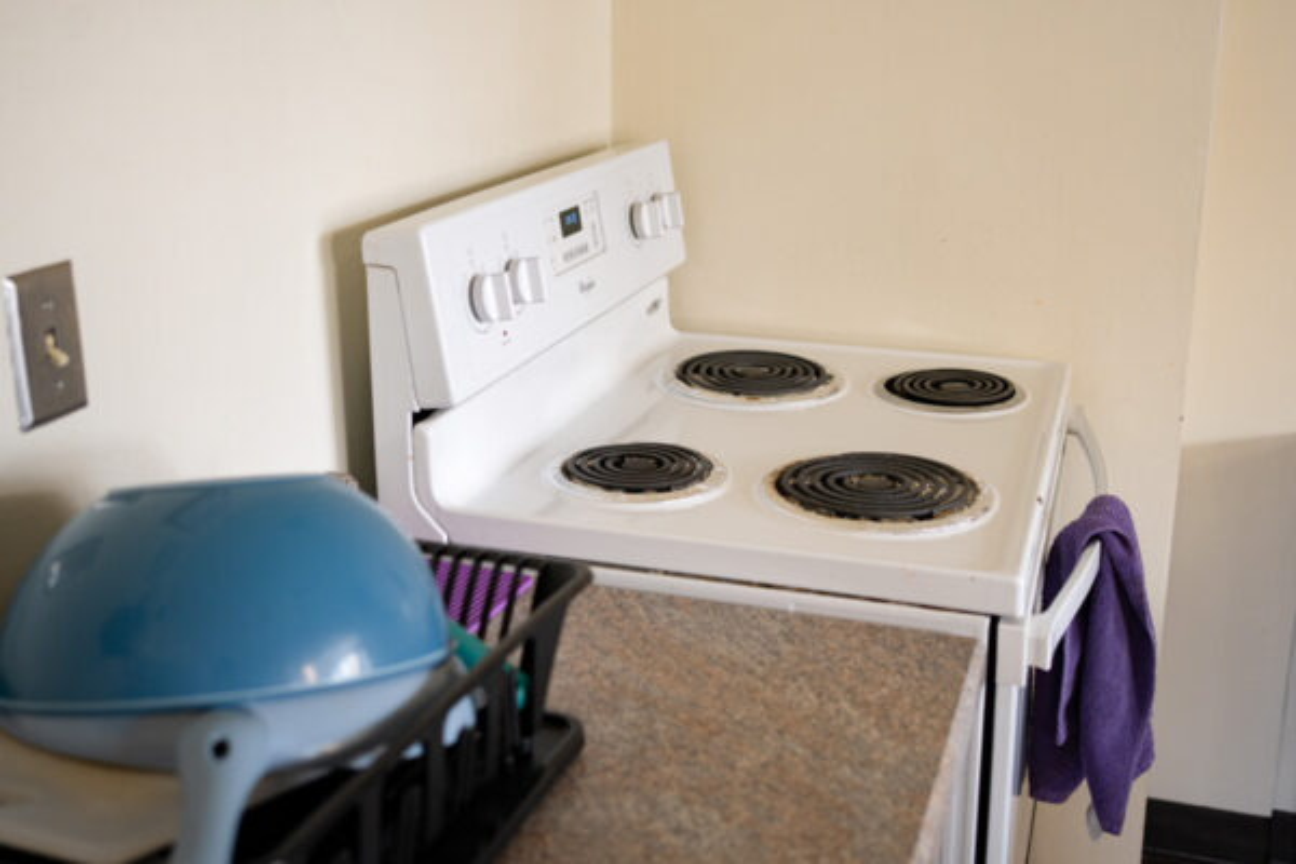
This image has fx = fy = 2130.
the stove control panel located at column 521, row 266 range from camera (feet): 7
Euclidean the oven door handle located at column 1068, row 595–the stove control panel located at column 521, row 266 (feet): 2
